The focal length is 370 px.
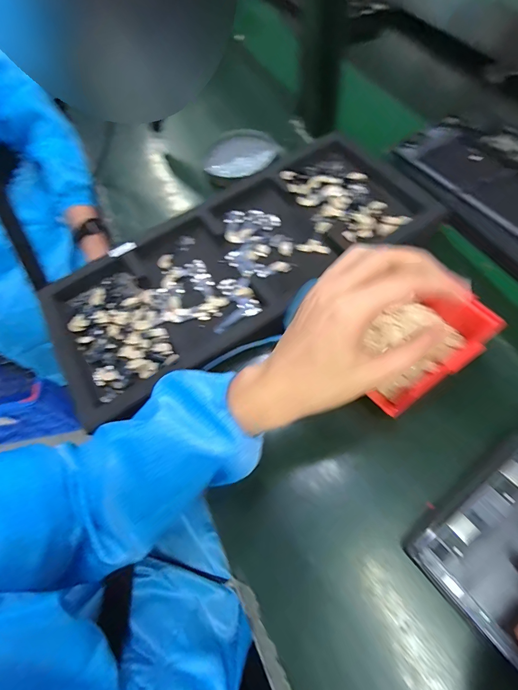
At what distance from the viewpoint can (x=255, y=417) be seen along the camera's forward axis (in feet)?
0.882

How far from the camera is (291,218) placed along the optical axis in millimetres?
497

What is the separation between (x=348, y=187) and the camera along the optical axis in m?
0.500

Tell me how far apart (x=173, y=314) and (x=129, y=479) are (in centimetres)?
20.7

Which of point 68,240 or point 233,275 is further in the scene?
point 68,240

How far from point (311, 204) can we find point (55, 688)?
53.6 centimetres

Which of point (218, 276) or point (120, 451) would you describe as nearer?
point (120, 451)

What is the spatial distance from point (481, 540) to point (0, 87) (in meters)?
0.871

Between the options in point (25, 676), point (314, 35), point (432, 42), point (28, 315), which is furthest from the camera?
point (432, 42)

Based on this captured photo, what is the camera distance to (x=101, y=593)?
417 mm

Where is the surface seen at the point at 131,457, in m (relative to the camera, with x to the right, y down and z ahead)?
(-0.102, 0.090, 0.293)

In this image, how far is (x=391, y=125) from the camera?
730 millimetres

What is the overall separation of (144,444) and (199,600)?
28.8 centimetres

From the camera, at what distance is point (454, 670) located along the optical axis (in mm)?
287

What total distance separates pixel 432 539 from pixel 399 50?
884 millimetres

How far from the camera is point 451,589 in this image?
0.293m

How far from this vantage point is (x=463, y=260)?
44.0 cm

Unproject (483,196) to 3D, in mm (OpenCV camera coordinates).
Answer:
(288, -191, 469)

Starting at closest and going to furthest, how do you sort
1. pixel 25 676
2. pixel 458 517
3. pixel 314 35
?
pixel 25 676, pixel 458 517, pixel 314 35

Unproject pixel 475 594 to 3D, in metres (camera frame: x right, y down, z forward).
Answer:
(0.170, 0.196, 0.288)

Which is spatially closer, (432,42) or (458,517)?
(458,517)

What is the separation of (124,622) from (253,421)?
32.2 centimetres

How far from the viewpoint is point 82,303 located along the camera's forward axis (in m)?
0.479
